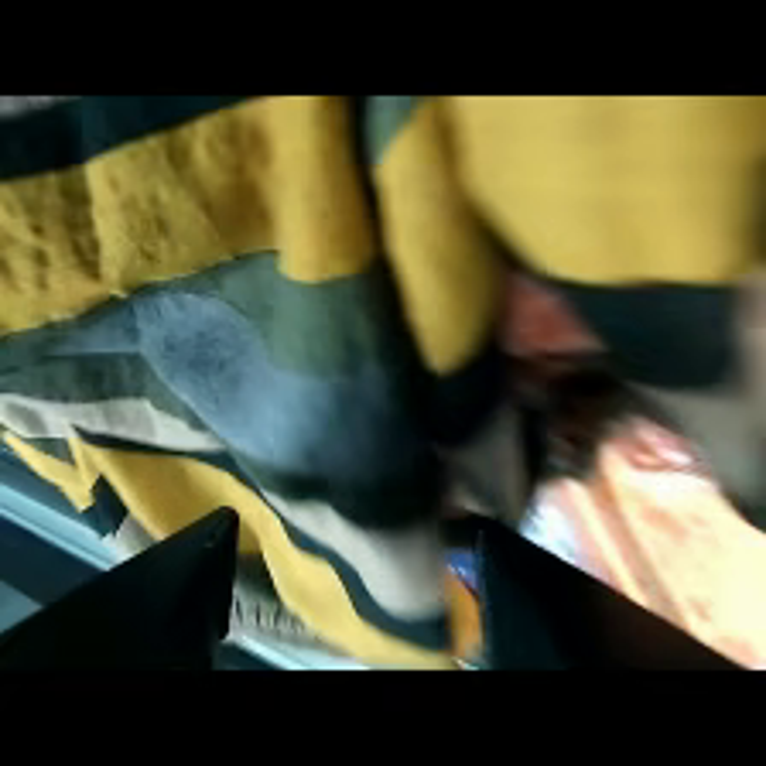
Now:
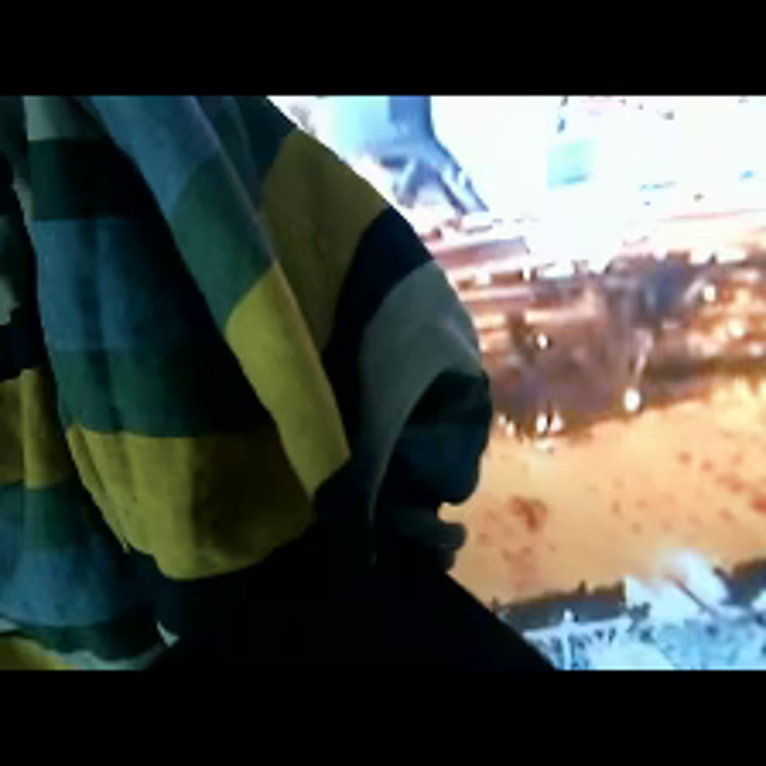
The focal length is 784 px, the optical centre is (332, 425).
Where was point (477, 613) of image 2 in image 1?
on the gripper
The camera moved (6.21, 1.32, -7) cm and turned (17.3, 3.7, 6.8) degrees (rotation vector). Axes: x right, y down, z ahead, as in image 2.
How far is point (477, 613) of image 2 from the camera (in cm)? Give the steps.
In image 1: it moves with the camera, so can't triangulate
Depth by eye ≈ 11.3 cm
